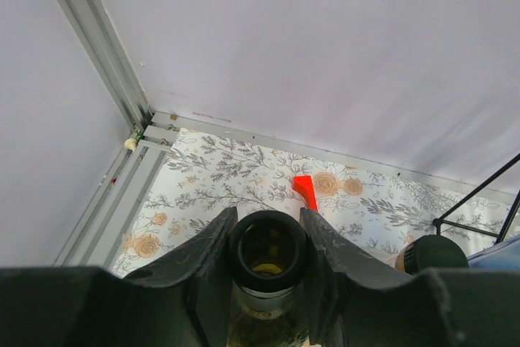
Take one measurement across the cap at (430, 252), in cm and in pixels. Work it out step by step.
Actual span ≈ 2.6 cm
Edge pixels: (404, 256), (460, 249)
Span in the image = √((460 − 404)² + (256 − 249)²) = 56 px
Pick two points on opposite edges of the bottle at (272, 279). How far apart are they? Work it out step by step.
Actual span ≈ 2.3 cm
Edge pixels: (234, 279), (301, 279)
Span in the image = 301 − 234 = 67 px
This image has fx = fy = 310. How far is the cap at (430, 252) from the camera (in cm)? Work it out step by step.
Distance = focal length × actual span ÷ span in the image = 310 × 2.6 ÷ 56 = 14.4 cm
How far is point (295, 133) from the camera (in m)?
0.480
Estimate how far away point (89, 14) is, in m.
0.351
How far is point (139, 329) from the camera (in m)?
0.045
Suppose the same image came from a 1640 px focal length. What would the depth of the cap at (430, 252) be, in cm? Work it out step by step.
Distance = focal length × actual span ÷ span in the image = 1640 × 2.6 ÷ 56 = 76.1 cm
